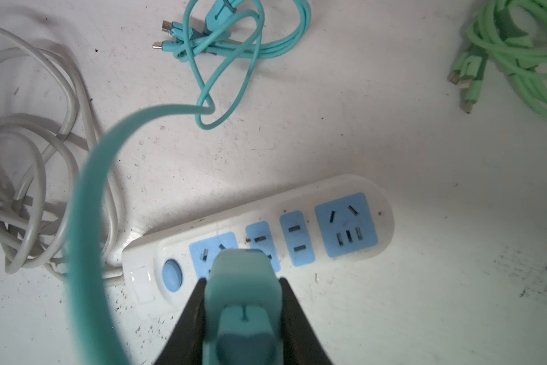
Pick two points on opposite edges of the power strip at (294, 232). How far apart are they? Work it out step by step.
Physical size: about 18.9 cm
Endpoints: (125, 280), (391, 206)
Apparent size = sqrt((391 - 125)^2 + (280 - 206)^2) = 276 px
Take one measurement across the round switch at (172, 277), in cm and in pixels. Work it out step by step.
Physical size: about 2.2 cm
Endpoints: (171, 259), (173, 291)
Apparent size = sqrt((173 - 171)^2 + (291 - 259)^2) = 32 px
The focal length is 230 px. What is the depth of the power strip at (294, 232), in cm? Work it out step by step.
Depth = focal length * physical size / apparent size = 230 * 18.9 / 276 = 15.8 cm
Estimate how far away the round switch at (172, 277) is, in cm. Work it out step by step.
Depth = focal length * physical size / apparent size = 230 * 2.2 / 32 = 15.8 cm
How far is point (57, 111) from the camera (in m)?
0.198
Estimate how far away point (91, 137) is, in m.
0.186
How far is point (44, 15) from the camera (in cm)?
19.7
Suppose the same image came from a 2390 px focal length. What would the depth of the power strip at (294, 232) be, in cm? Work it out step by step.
Depth = focal length * physical size / apparent size = 2390 * 18.9 / 276 = 163.7 cm
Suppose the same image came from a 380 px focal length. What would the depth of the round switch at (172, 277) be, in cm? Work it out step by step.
Depth = focal length * physical size / apparent size = 380 * 2.2 / 32 = 26.1 cm
